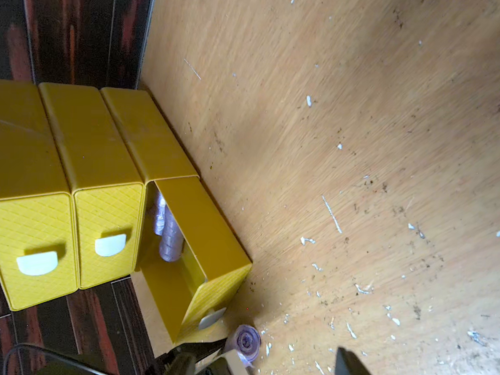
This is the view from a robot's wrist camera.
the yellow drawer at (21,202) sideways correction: left 22.6 centimetres
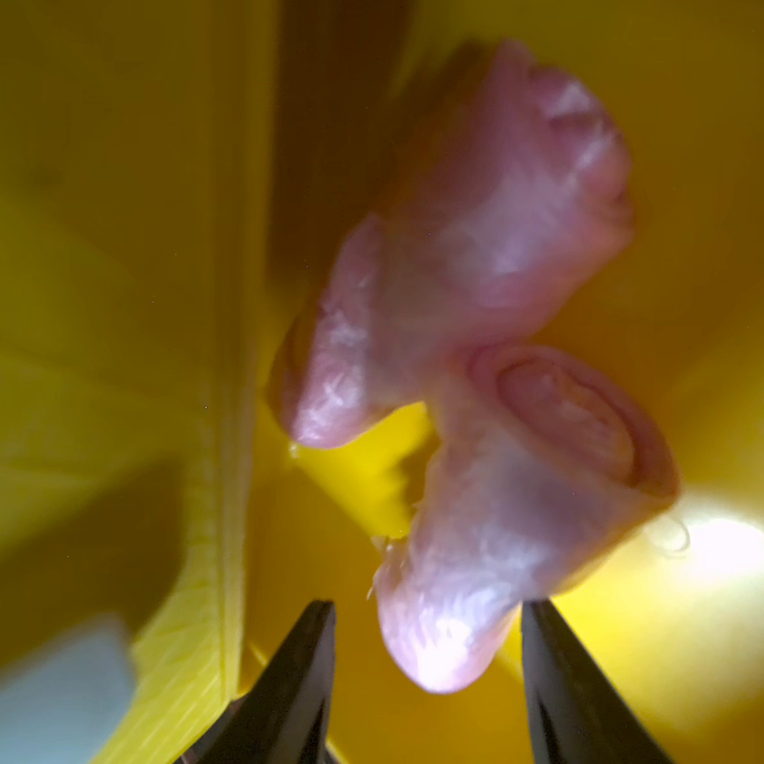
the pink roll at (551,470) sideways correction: right 2.3 centimetres
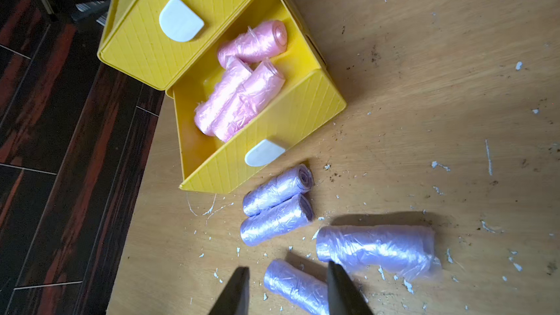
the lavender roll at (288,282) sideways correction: right 0.5 centimetres
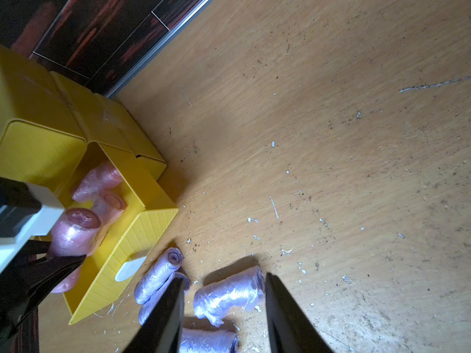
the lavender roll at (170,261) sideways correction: left 8.3 centimetres
